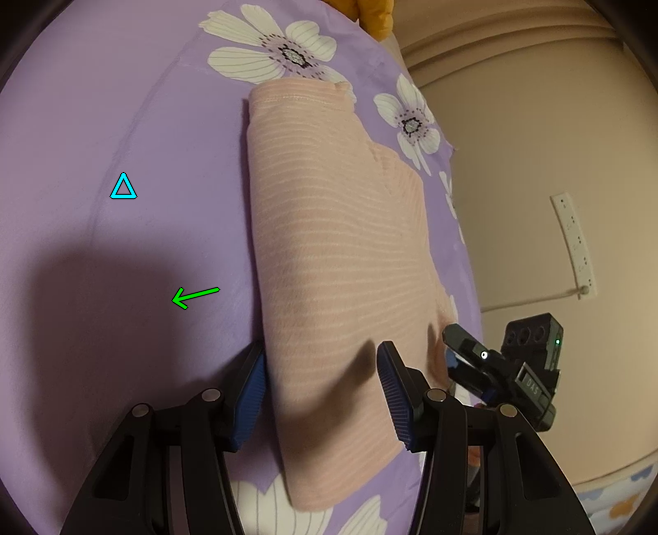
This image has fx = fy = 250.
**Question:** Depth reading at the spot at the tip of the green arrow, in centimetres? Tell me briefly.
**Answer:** About 9.0 centimetres.

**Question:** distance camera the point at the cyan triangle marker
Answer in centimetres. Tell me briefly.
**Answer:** Estimated at 7.6 centimetres.

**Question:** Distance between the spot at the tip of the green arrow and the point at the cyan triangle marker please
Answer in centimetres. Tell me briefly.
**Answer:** Roughly 5.6 centimetres in a straight line.

